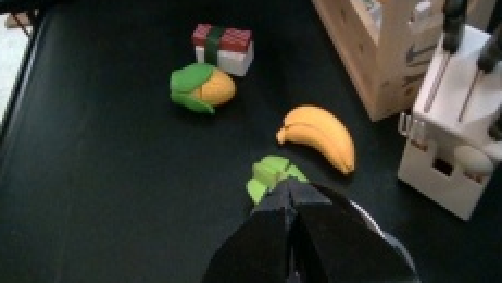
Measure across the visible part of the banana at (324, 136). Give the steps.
Physical size ≈ 8.1 cm
Edge pixels: (286, 117), (354, 151)
Apparent size = √((354 − 286)² + (151 − 117)²) = 76 px
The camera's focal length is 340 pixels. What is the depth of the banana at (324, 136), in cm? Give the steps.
Distance = focal length × physical size / apparent size = 340 × 8.1 / 76 = 36.2 cm
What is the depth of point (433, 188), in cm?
32.9
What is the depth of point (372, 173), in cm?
35.7
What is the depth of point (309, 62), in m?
0.454
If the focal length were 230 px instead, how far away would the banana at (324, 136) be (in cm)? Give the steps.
Distance = focal length × physical size / apparent size = 230 × 8.1 / 76 = 24.5 cm
